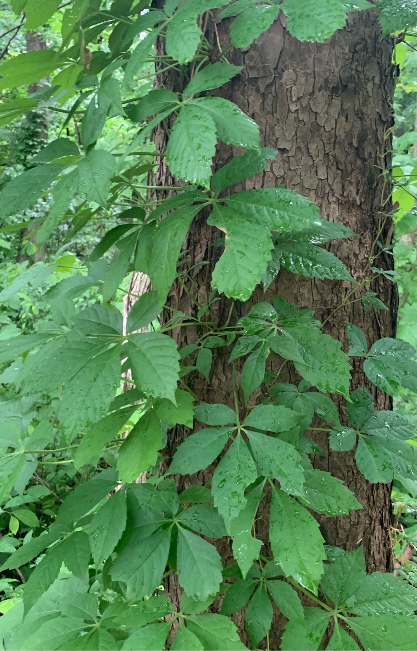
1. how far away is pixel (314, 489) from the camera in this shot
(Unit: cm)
57.8 cm
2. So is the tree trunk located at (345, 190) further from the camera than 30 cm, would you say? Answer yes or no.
yes
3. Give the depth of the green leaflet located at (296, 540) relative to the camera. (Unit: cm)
51.7 cm
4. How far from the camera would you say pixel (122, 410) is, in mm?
567 mm
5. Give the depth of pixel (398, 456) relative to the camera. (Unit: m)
0.616 m
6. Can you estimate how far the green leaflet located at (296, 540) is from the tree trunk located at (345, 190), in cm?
44.5 cm
